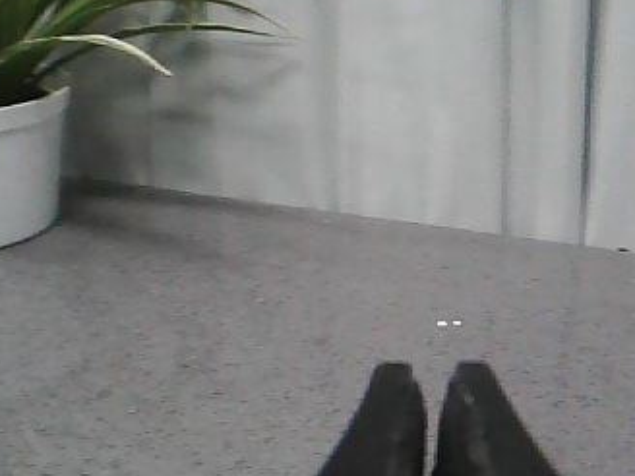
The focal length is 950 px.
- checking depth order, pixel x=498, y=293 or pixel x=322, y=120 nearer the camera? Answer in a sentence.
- Pixel x=498, y=293 is closest.
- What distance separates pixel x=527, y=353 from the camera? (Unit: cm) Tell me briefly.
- Estimated at 69 centimeters.
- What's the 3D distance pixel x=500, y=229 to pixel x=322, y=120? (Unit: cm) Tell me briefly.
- About 20 centimeters.
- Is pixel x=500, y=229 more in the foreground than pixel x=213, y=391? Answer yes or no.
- no
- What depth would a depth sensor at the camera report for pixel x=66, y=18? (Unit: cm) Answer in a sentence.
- It's roughly 85 centimeters from the lens.
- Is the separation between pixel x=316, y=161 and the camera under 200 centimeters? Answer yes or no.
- yes
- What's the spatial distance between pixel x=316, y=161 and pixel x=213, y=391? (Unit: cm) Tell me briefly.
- Around 33 centimeters, point to point.
